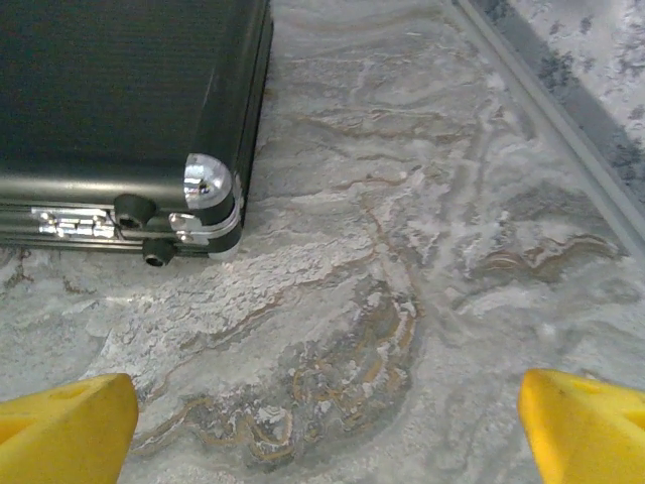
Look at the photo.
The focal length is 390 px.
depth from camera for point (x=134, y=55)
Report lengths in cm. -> 18.4 cm
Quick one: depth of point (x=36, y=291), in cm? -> 19.0 cm
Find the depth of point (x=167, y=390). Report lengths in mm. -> 170 mm
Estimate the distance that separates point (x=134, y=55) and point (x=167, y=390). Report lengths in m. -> 0.155 m
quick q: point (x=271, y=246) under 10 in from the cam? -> yes
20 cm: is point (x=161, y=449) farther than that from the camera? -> no
